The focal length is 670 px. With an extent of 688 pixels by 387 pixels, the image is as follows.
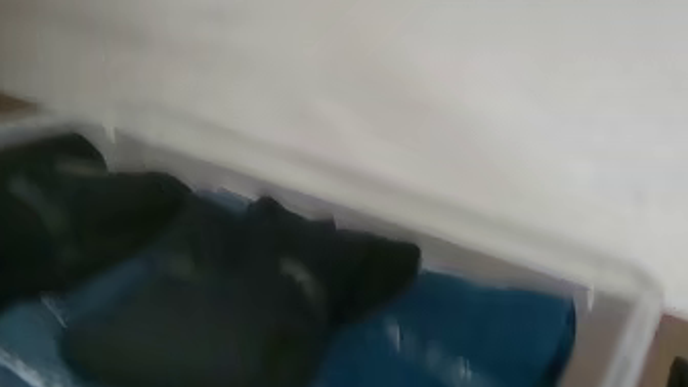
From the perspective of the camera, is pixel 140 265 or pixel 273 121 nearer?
pixel 140 265

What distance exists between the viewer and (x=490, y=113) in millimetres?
639

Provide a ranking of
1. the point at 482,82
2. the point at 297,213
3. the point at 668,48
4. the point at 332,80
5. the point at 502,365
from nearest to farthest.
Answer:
the point at 502,365 → the point at 297,213 → the point at 668,48 → the point at 482,82 → the point at 332,80

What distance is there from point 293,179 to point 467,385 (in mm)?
467

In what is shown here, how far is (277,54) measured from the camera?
72.1cm

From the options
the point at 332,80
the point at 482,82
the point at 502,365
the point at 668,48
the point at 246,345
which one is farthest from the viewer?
the point at 332,80

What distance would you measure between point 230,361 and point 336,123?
18.44 inches

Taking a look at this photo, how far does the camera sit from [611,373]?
264 mm

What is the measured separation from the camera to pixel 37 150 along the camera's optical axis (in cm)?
40.7

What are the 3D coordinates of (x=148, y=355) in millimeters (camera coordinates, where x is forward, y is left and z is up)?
(275, 82, -68)

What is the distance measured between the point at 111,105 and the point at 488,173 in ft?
1.619

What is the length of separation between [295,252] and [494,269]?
0.409 ft

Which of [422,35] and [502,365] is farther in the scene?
[422,35]

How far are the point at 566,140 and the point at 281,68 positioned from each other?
30.3 cm

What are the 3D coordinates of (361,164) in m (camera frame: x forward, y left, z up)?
(0.714, -0.017, 0.031)

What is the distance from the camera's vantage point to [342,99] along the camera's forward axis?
0.702 metres

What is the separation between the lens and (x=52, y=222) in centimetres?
32.3

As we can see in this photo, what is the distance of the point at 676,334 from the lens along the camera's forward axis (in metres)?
0.585

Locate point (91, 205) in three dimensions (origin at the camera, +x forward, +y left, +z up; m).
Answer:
(0.347, 0.136, -0.007)

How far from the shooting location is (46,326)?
301 mm

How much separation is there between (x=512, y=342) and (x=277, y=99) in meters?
0.468

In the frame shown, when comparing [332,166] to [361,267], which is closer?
[361,267]

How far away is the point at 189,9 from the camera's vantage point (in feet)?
2.478
